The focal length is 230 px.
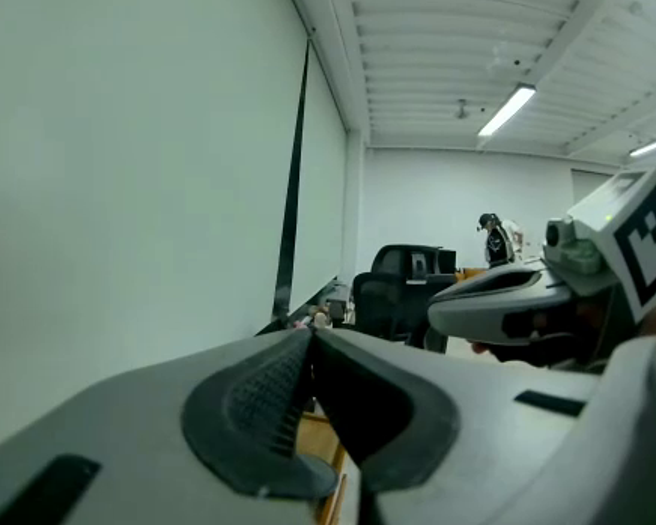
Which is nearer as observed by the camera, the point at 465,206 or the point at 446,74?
the point at 446,74

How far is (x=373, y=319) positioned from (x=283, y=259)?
0.611 meters

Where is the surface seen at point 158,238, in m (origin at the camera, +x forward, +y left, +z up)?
(0.491, 0.432, 0.046)

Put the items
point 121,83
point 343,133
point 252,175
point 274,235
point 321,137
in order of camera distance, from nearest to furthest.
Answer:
1. point 121,83
2. point 252,175
3. point 274,235
4. point 321,137
5. point 343,133

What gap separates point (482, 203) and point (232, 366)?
4.534 metres

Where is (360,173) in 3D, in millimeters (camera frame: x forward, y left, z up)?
(3013, -475, 1241)

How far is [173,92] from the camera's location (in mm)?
405

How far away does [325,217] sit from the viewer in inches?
83.09

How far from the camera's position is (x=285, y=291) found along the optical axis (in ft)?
4.521

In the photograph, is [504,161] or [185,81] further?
[504,161]

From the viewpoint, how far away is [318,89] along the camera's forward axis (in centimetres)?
152.0

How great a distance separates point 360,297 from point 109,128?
3.639 feet

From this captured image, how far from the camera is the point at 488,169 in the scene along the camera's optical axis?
3.456 m

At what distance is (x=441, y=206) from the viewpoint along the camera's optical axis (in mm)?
3645

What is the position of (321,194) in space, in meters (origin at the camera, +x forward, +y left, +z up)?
(1.881, 0.054, 0.581)

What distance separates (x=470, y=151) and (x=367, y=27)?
313.4 centimetres

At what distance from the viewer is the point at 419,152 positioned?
3.651 m

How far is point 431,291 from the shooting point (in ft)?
3.613

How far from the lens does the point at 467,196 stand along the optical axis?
356.4 centimetres

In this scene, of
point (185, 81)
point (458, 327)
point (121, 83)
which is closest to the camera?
point (458, 327)

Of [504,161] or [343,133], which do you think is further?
[504,161]

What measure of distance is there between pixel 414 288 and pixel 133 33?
1.356 meters

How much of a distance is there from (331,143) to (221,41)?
1.730m
